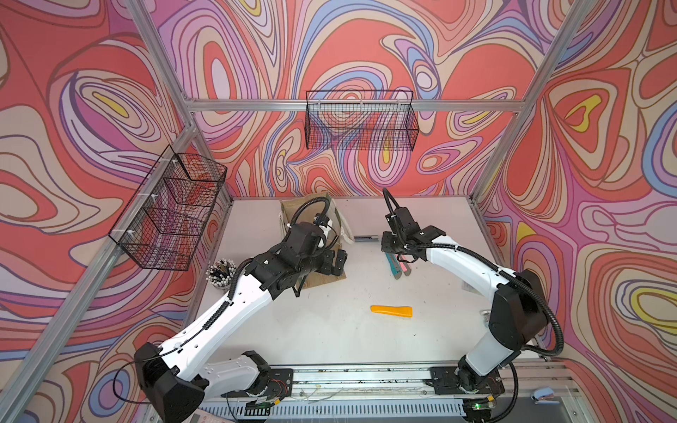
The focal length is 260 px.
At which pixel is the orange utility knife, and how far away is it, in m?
(396, 311), 0.881 m
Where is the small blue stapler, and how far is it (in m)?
(546, 394), 0.717 m
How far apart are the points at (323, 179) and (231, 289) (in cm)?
80.5
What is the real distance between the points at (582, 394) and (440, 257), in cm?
63.0
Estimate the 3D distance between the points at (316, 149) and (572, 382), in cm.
114.5
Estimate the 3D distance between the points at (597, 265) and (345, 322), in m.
0.716
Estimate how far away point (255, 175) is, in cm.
116.7
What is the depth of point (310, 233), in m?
0.532
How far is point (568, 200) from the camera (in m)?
0.752
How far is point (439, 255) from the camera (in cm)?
58.2
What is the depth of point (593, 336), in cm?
68.6
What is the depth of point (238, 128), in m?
0.994
